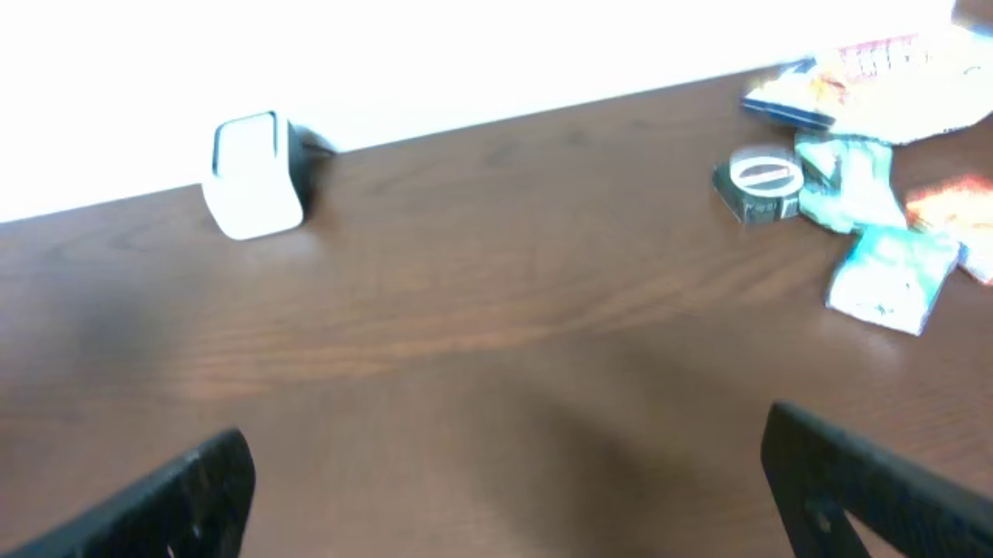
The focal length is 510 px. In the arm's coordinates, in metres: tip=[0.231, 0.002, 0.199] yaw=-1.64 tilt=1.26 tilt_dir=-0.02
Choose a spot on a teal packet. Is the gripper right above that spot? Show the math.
Teal packet: pixel (885, 289)
Going straight down, the gripper lands: below the picture
Error right in the picture ≈ 0.229 m
Error up in the picture ≈ 0.190 m
Picture right, in the arm's axes = (cos(yaw), sin(yaw)) = (cos(-1.64), sin(-1.64)) = (-0.069, -0.998)
Picture up, in the arm's axes = (-sin(yaw), cos(yaw)) = (0.998, -0.069)
Move = error right * picture right + error up * picture up = 0.229 * (-0.069, -0.998) + 0.190 * (0.998, -0.069) = (0.174, -0.242) m
New position = tip + move = (0.231, 0.002) + (0.174, -0.242) = (0.405, -0.240) m
Distance to move = sqrt(0.174^2 + (-0.242)^2) = 0.298 m
Lined up (within 0.02 m)? 0.298 >= 0.02, so no
